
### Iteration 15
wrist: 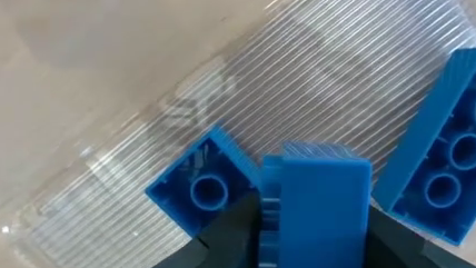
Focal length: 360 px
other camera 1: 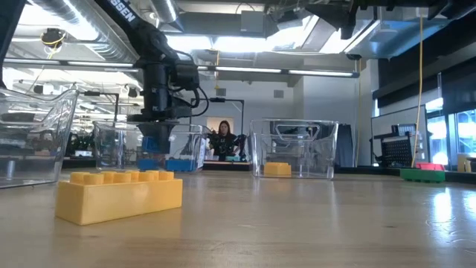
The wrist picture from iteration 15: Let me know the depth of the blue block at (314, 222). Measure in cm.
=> 7.7 centimeters

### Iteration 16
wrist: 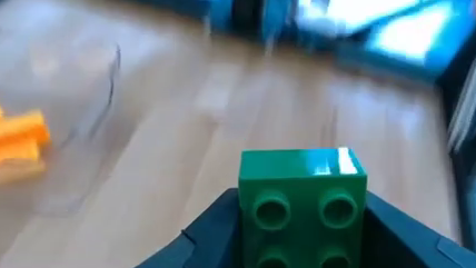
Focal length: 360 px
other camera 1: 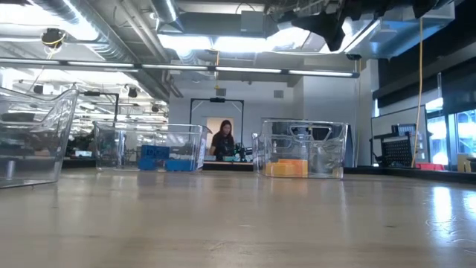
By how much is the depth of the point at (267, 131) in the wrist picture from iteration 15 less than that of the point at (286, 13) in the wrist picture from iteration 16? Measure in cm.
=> 44.9 centimeters
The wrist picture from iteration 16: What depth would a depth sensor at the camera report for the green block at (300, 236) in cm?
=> 9.2 centimeters
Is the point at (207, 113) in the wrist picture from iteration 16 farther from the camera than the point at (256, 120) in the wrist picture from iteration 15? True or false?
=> True
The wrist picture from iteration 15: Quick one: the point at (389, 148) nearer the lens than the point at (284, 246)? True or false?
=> False
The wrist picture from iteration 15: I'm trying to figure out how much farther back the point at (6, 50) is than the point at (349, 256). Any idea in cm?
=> 7.2 centimeters
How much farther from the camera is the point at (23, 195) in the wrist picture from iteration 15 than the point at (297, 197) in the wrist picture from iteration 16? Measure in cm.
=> 6.8 centimeters
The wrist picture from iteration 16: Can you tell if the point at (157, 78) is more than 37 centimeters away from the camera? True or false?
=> True
